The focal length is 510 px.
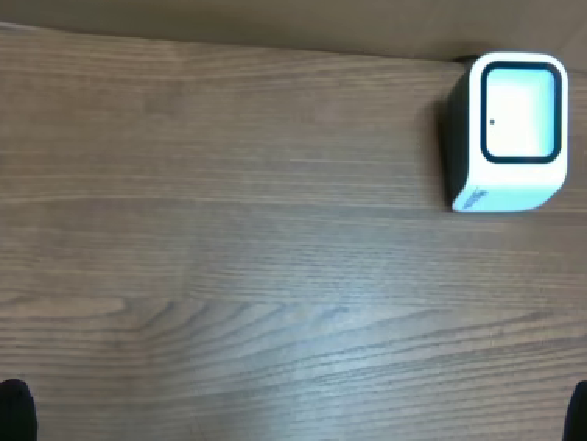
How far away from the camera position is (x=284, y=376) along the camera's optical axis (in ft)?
1.353

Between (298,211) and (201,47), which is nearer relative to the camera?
(298,211)

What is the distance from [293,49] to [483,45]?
0.189 meters

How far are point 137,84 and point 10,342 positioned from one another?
0.251 meters

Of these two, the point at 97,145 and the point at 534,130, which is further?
the point at 97,145

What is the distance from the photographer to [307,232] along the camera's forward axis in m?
0.452

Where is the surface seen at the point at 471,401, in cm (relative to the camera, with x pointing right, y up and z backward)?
(15.0, -15.2, -42.2)

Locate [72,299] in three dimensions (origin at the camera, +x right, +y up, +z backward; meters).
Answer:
(-0.182, -0.065, -0.413)

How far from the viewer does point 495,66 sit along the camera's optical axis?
0.419 meters

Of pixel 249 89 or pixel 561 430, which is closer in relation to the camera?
pixel 561 430

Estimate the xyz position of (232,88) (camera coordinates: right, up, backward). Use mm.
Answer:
(-58, 127, -489)

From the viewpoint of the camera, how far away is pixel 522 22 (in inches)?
18.61

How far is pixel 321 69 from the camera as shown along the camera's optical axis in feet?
1.657

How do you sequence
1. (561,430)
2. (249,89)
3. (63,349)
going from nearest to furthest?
(561,430) → (63,349) → (249,89)

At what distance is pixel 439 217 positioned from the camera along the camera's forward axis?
47.0 cm

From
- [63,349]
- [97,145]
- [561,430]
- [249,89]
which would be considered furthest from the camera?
[249,89]

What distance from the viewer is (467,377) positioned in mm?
428

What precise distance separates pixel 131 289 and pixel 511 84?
1.177 feet

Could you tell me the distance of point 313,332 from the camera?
426 millimetres

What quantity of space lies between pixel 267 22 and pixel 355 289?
265 millimetres

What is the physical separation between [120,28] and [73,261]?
23.1 cm

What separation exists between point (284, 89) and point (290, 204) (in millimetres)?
118

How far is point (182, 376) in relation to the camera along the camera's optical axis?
0.404 metres
